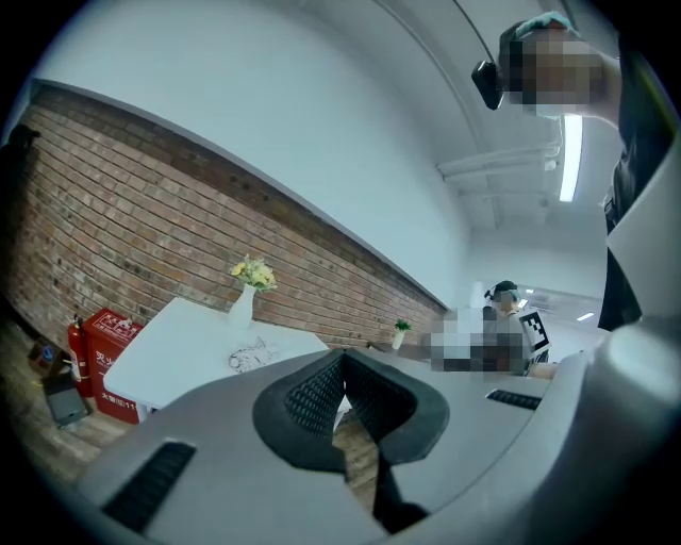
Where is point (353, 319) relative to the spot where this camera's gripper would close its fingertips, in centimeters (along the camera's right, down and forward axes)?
(8.4, 31.5, 107.4)

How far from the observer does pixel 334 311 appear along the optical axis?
106.9cm

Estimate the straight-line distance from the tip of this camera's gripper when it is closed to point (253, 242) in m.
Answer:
0.785

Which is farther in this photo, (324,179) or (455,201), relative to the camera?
(455,201)

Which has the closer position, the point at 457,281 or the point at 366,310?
the point at 366,310

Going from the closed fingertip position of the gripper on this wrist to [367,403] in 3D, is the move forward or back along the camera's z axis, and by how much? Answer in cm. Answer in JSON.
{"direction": "back", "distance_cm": 3.2}

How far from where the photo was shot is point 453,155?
1.480 m

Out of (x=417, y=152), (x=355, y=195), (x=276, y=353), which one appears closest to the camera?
(x=276, y=353)

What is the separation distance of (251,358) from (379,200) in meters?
1.072

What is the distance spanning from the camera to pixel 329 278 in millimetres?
1013

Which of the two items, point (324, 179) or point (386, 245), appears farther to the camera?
point (386, 245)

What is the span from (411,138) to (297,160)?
1.211 meters

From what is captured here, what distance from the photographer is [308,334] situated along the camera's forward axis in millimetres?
915

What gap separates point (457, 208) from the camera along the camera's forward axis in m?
1.941

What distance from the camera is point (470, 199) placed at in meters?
1.960

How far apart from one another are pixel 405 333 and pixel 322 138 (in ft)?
6.273

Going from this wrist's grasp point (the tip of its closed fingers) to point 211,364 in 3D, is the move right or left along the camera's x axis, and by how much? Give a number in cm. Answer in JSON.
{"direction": "left", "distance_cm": 36.4}

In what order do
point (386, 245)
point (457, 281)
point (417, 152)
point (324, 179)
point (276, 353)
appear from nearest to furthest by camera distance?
1. point (276, 353)
2. point (324, 179)
3. point (386, 245)
4. point (417, 152)
5. point (457, 281)

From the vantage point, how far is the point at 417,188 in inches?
50.00

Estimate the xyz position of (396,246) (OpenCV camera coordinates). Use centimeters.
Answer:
(41.0, -18.7, 116.2)

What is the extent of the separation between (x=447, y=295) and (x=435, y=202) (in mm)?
1271

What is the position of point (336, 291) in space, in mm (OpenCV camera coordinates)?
(-32, 133, 1059)

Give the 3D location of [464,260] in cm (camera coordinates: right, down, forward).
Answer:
(211.5, -18.9, 237.4)

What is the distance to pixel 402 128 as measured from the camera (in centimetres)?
108.5

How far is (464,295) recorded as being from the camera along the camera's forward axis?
2343mm

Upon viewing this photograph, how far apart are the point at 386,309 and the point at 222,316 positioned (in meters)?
1.239

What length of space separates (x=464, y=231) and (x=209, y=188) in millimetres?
3144
